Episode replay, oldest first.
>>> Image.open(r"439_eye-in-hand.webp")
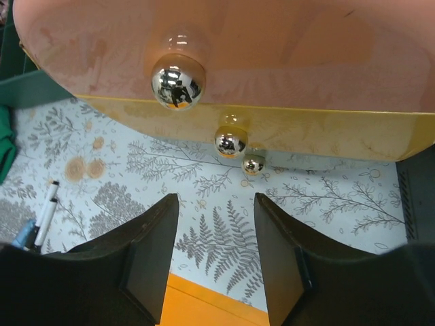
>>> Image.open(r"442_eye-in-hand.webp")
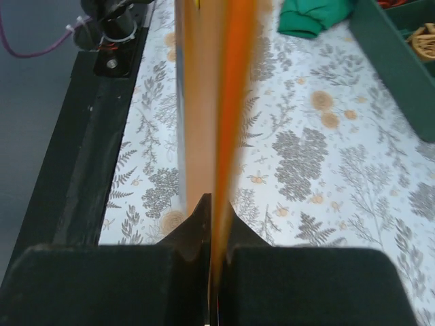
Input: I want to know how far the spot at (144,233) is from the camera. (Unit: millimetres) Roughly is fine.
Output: About 394mm
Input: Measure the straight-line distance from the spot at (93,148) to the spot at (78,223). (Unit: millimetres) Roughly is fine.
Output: About 124mm
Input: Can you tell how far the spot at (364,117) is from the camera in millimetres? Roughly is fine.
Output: About 455mm
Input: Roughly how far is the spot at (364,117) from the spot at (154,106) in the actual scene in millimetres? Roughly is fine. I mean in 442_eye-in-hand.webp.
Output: About 364mm
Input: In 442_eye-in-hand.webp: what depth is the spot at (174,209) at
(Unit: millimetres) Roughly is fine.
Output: About 405mm
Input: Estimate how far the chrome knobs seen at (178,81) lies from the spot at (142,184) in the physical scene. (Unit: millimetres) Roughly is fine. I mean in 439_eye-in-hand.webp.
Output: About 274mm
